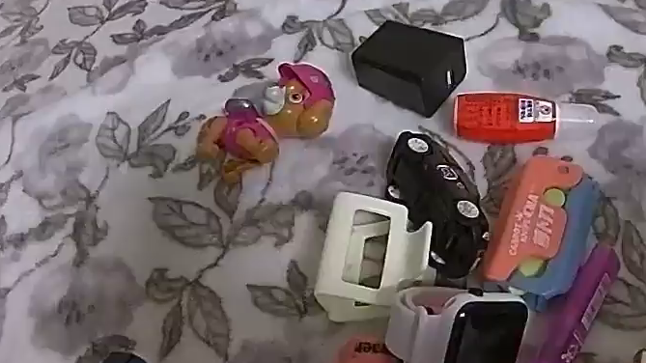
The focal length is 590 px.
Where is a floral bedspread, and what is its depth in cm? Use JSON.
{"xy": [19, 103], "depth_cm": 38.8}
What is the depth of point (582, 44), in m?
0.348
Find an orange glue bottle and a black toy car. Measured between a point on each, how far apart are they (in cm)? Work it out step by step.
Orange glue bottle: at (503, 114), depth ≈ 30.0 cm
Black toy car: at (435, 201), depth ≈ 26.3 cm
Offset across the image ≈ 5.7 cm
Depth offset = 30.0 - 26.3 = 3.7 cm
Distance = sqrt(offset across the image^2 + depth offset^2) = sqrt(5.7^2 + 3.7^2) = 6.8 cm
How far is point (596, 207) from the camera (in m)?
0.273
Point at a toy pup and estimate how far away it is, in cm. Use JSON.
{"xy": [270, 120], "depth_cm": 30.7}
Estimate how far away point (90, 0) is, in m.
0.457
